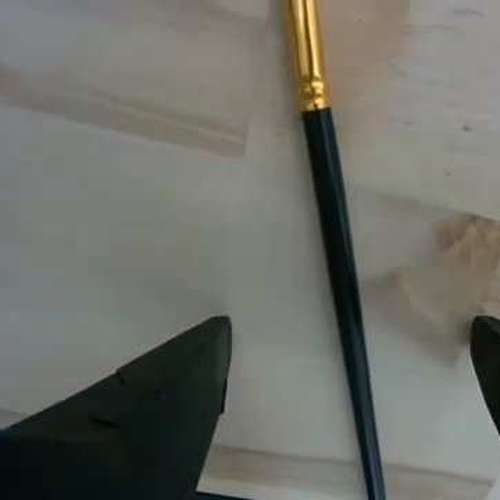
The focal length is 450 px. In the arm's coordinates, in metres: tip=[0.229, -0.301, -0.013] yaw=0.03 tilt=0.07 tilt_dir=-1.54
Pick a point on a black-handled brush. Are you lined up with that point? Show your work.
Black-handled brush: pixel (336, 264)
Going straight down, the gripper lands at: (355, 329)
Error right in the image ≈ -0.005 m
Error up in the image ≈ 0.018 m
Image right, in the arm's axes = (cos(yaw), sin(yaw)) = (cos(0.03), sin(0.03)) = (1.000, 0.030)
Image up, in the arm's axes = (-sin(yaw), cos(yaw)) = (-0.030, 1.000)
Move = error right × image right + error up × image up = -0.005 × (1.000, 0.030) + 0.018 × (-0.030, 1.000) = (-0.006, 0.018) m
Goal = tip + move = (0.229, -0.301) + (-0.006, 0.018) = (0.223, -0.283) m
Length of the move = √((-0.006)² + 0.018²) = 0.019 m
Lined up (within 0.02 m)? 0.019 < 0.02, so yes
